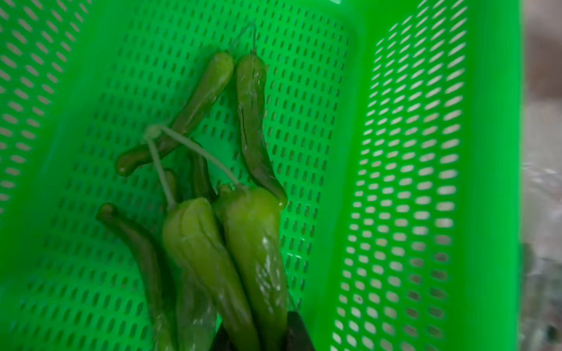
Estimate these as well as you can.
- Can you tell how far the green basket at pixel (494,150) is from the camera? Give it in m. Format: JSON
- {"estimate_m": 0.118}
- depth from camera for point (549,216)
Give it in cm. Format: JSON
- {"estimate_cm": 24.6}
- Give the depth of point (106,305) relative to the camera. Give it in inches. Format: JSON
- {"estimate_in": 5.8}
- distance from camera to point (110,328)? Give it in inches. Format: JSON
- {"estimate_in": 5.7}
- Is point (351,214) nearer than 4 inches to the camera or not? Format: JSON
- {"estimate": false}
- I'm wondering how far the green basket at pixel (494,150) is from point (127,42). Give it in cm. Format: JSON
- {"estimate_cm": 22.4}
